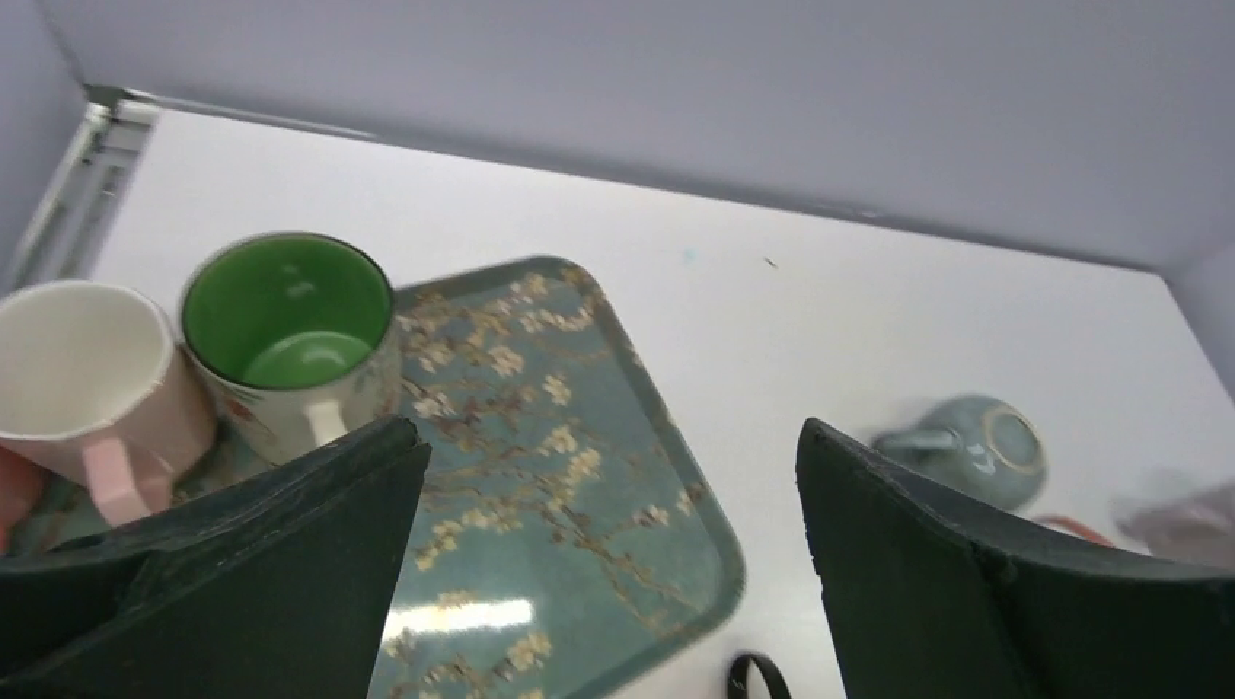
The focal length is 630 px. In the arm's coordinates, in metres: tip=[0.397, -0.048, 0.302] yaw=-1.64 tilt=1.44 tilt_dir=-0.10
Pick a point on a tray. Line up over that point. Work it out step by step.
Tray: pixel (573, 574)
Going straight down, the gripper lands at: (492, 614)
Error right in the picture ≈ 0.049 m
Error up in the picture ≈ 0.027 m
Picture right, in the arm's axes = (cos(yaw), sin(yaw)) = (cos(-1.64), sin(-1.64)) = (-0.069, -0.998)
Picture up, in the arm's axes = (-sin(yaw), cos(yaw)) = (0.998, -0.069)
Move = error right * picture right + error up * picture up = 0.049 * (-0.069, -0.998) + 0.027 * (0.998, -0.069) = (0.024, -0.051) m
Goal = tip + move = (0.397, -0.048) + (0.024, -0.051) = (0.421, -0.099) m
Length of the move = sqrt(0.024^2 + (-0.051)^2) = 0.056 m
Lined up to begin with (within 0.02 m)? 0.056 >= 0.02, so no
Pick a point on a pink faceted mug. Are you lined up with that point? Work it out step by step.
Pink faceted mug: pixel (92, 379)
Going straight down, the gripper lands at: (492, 614)
Error right in the picture ≈ -0.225 m
Error up in the picture ≈ 0.091 m
Picture right, in the arm's axes = (cos(yaw), sin(yaw)) = (cos(-1.64), sin(-1.64)) = (-0.069, -0.998)
Picture up, in the arm's axes = (-sin(yaw), cos(yaw)) = (0.998, -0.069)
Move = error right * picture right + error up * picture up = -0.225 * (-0.069, -0.998) + 0.091 * (0.998, -0.069) = (0.106, 0.218) m
Goal = tip + move = (0.397, -0.048) + (0.106, 0.218) = (0.503, 0.170) m
Length of the move = sqrt(0.106^2 + 0.218^2) = 0.242 m
Lined up (within 0.02 m)? 0.242 >= 0.02, so no
